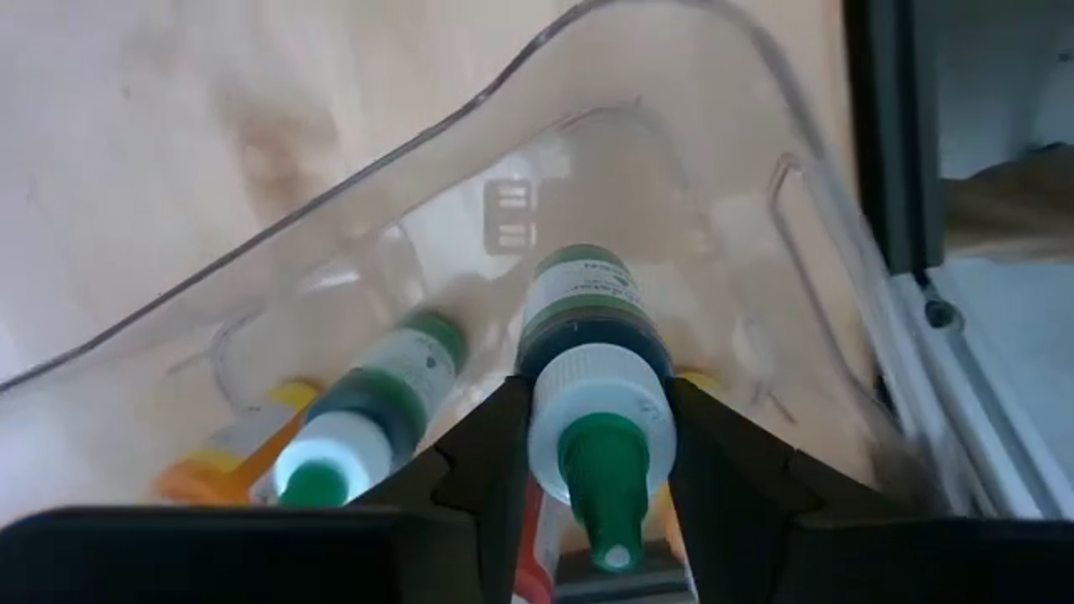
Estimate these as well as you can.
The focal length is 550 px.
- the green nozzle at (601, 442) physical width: 11 millimetres
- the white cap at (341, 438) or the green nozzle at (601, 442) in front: the green nozzle
